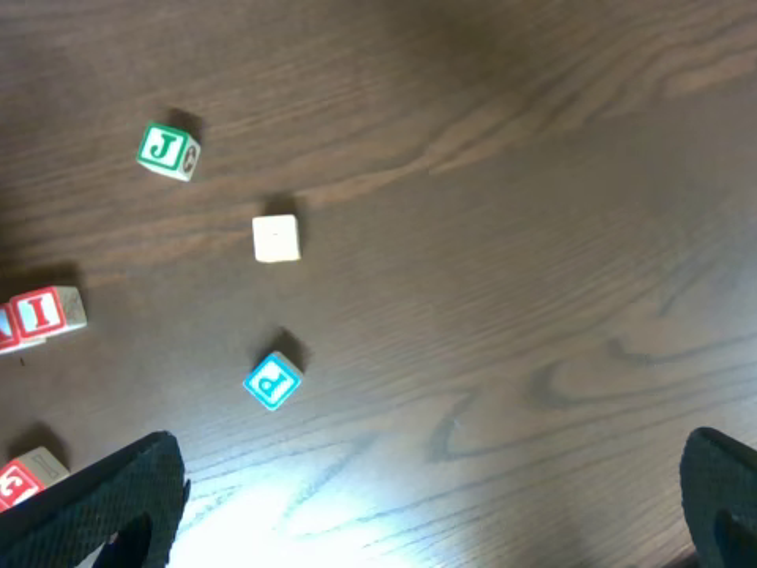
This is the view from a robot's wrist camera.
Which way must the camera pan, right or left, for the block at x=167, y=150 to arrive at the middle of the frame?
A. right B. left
B.
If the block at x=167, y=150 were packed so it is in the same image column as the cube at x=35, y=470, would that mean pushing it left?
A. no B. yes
B.
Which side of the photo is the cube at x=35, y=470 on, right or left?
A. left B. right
A.
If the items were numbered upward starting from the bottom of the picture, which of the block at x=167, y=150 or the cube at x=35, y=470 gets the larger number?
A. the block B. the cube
A.
